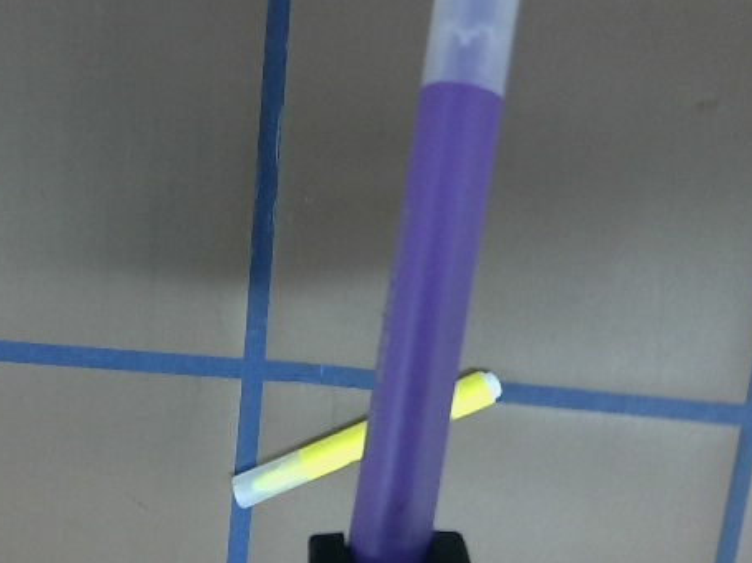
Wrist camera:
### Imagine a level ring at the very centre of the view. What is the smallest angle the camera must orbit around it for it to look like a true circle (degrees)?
7 degrees

